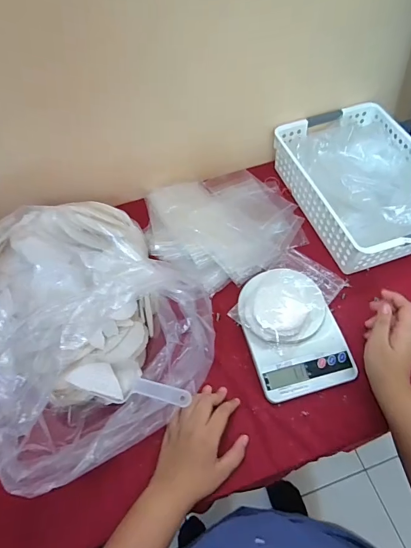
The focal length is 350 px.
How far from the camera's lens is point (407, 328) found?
438 millimetres

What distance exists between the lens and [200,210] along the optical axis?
60.6 centimetres

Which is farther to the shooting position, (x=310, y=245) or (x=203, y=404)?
(x=310, y=245)

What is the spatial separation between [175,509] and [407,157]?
645 mm

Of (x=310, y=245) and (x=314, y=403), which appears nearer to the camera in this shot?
(x=314, y=403)

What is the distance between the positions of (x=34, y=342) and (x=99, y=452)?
138mm

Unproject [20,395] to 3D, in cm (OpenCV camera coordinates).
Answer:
(-17.4, 11.4, 33.3)

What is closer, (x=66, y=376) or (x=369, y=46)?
(x=66, y=376)

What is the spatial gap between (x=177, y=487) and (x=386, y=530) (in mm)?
1041

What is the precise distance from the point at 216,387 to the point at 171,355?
76mm

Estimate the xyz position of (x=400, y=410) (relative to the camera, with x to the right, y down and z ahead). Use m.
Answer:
(0.227, 0.159, 0.417)

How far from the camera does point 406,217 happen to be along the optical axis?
0.500m

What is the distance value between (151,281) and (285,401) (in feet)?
0.777

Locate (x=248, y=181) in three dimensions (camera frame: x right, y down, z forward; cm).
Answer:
(8.3, -18.0, 68.5)

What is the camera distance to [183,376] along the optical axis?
1.543 ft

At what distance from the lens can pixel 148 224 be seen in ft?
2.023

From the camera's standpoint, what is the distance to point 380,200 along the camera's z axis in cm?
52.3

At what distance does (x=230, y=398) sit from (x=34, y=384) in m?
0.253

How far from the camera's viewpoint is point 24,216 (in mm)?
508

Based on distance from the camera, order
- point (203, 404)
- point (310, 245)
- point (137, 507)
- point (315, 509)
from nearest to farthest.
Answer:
point (137, 507) → point (203, 404) → point (310, 245) → point (315, 509)

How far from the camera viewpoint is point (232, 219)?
599mm

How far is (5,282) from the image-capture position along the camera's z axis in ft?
1.615

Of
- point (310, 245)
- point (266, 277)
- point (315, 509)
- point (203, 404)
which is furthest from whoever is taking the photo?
point (315, 509)
